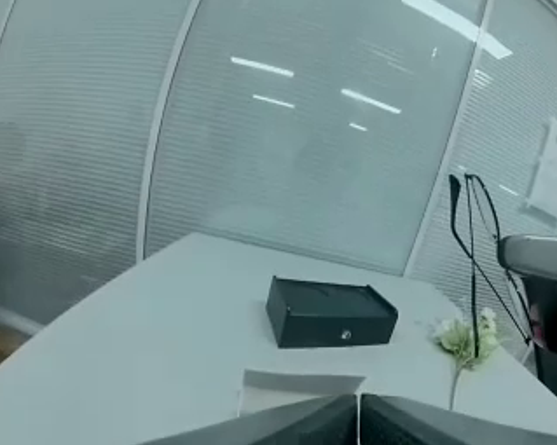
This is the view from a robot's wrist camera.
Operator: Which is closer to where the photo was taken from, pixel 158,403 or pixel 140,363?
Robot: pixel 158,403
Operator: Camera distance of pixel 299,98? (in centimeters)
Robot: 98.3 centimeters
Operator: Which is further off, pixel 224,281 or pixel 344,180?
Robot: pixel 344,180
